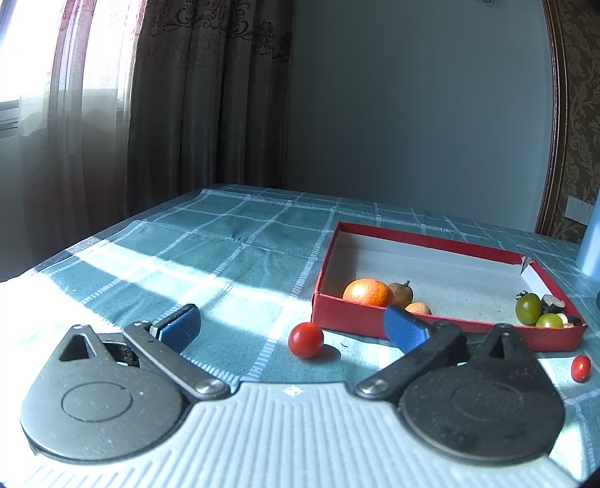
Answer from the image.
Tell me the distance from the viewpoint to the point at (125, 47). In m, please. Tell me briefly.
Somewhere near 0.534 m.
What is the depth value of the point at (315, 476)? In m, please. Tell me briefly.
Around 0.034 m.
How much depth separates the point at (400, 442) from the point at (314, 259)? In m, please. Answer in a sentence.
The point at (314, 259) sits 0.308 m further back.
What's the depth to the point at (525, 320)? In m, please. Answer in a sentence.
Its depth is about 0.218 m.
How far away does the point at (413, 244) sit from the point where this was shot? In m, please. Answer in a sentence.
It's about 0.363 m away.
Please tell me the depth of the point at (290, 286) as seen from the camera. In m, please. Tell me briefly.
Roughly 0.282 m.
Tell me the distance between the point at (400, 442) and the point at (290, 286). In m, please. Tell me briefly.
About 0.244 m.
